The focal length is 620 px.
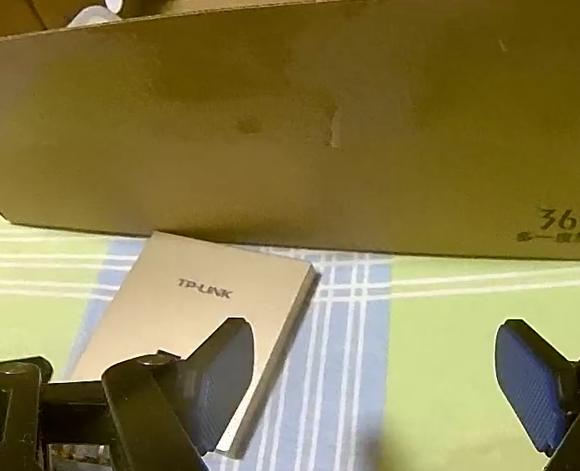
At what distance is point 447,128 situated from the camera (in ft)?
0.628

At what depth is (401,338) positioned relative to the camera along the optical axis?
24.1cm

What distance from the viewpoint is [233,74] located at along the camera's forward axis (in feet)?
0.641

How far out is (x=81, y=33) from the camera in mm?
197

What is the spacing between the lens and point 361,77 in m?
0.183

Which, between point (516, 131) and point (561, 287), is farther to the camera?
point (561, 287)

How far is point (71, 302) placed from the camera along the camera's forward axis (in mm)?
301

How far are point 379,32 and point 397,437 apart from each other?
0.140 meters

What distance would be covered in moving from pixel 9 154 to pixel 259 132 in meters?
0.141

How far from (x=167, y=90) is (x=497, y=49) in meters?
0.111

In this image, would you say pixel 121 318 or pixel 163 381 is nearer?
pixel 163 381

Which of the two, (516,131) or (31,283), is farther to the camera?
(31,283)

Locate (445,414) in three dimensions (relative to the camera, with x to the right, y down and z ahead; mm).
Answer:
(55, 65, 217)

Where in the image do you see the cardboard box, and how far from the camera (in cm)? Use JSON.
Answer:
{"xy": [292, 122], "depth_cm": 20.8}

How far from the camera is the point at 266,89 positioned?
0.197 m

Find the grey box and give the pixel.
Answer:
(201, 315)

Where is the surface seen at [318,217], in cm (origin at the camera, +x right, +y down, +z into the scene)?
(1.2, -0.7, 25.3)

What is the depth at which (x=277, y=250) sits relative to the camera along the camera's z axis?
0.927ft

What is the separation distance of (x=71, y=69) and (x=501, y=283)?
0.605 feet
